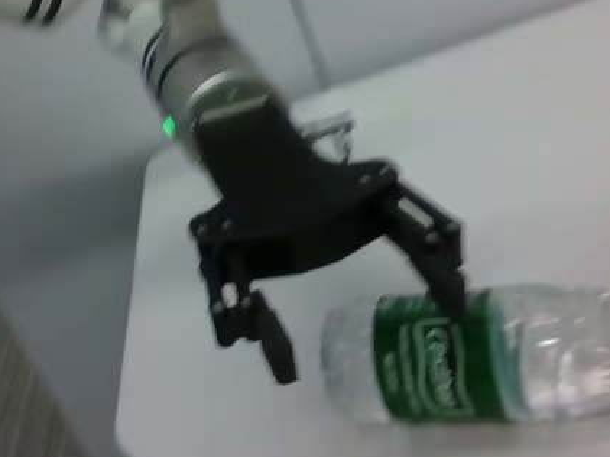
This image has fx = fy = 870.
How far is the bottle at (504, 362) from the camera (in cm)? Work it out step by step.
Physical span ≈ 5.8 cm
Opposite edges: (503, 287), (506, 422)
Span in pixels = √((506 - 503)² + (422 - 287)²) = 135 px
Distance from the camera = focal length · physical span / span in pixels = 870 · 5.8 / 135 = 37.4 cm
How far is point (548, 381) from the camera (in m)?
0.377
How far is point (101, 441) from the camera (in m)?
1.024
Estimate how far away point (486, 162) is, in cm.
62.5
